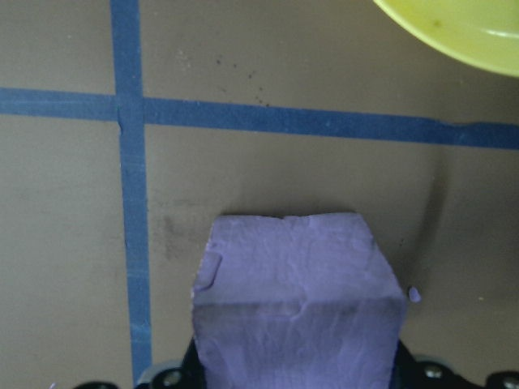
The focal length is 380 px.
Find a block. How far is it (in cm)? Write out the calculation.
Location: (298, 304)
Edges: (191, 300), (405, 300)
Size in pixels = 405 - 191 = 214 px
Physical size: about 6.3 cm
Depth = focal length * physical size / size in pixels = 380 * 6.3 / 214 = 11.2 cm
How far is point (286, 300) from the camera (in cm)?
11.0
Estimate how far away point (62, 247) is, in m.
0.17
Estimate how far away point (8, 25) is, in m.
0.13
